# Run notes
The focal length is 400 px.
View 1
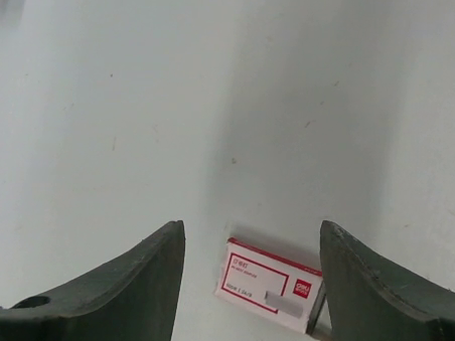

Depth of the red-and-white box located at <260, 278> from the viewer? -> 250 millimetres
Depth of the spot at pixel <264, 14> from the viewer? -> 271 millimetres
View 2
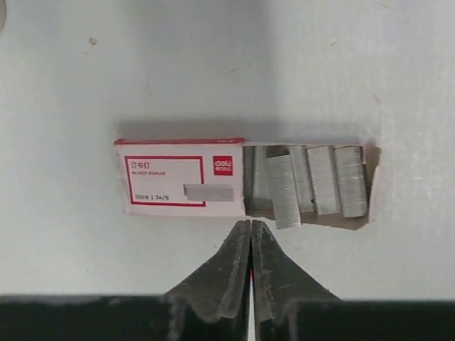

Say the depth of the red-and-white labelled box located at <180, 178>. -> 197 millimetres
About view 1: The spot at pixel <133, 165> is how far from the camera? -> 310 millimetres
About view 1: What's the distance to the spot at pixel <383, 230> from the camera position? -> 230 millimetres
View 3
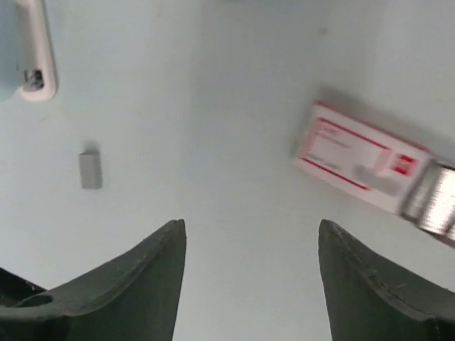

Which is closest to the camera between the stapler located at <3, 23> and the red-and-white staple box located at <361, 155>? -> the red-and-white staple box
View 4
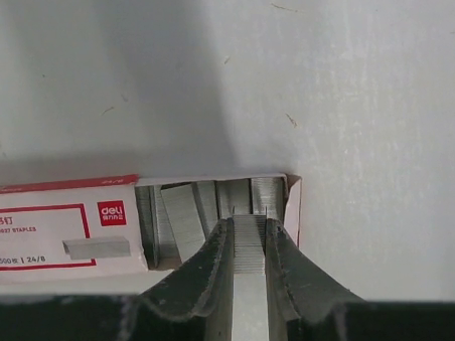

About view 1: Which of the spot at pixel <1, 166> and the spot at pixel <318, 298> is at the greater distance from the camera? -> the spot at pixel <1, 166>
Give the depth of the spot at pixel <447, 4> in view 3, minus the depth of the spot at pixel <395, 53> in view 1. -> -42 millimetres
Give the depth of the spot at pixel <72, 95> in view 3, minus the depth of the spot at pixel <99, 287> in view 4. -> 113 millimetres
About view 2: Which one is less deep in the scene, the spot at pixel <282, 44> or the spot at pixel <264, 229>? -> the spot at pixel <264, 229>
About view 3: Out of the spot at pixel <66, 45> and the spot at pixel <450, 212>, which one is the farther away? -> the spot at pixel <66, 45>
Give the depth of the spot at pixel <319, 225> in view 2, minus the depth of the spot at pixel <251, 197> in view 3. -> -50 millimetres
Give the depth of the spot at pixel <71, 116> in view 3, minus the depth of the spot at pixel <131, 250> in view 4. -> 135 millimetres
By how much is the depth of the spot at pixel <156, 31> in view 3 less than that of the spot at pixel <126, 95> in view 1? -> 64 millimetres
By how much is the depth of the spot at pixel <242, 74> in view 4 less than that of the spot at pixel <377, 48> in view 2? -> 26 millimetres
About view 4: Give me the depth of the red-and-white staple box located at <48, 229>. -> 153 millimetres
